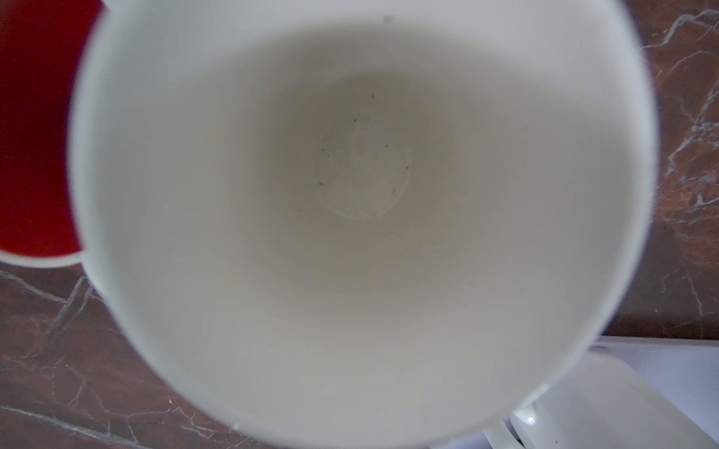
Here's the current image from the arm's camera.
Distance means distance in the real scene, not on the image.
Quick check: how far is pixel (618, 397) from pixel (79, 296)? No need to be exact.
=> 34 centimetres or so.
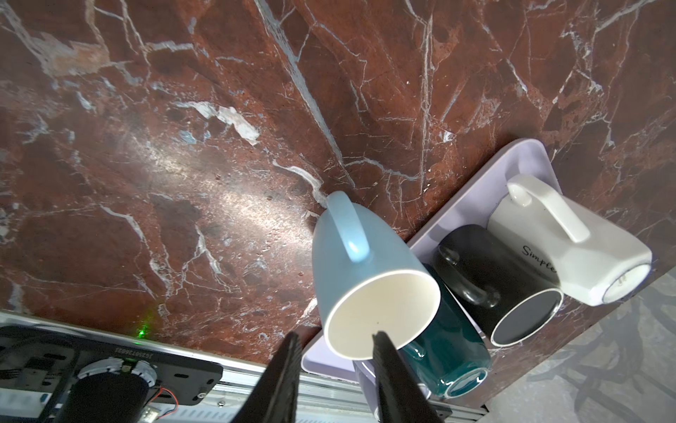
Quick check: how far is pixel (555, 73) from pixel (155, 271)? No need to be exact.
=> 41 centimetres or so.
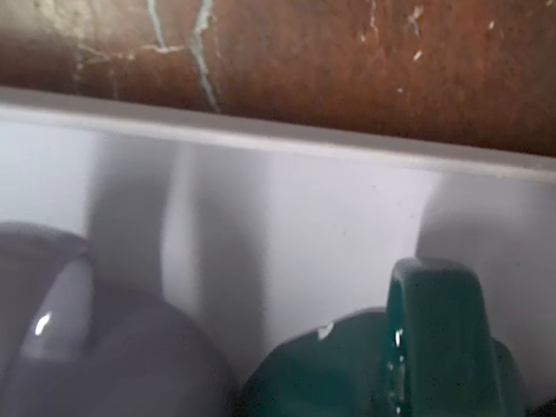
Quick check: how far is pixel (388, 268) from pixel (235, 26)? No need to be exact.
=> 6 centimetres or so.
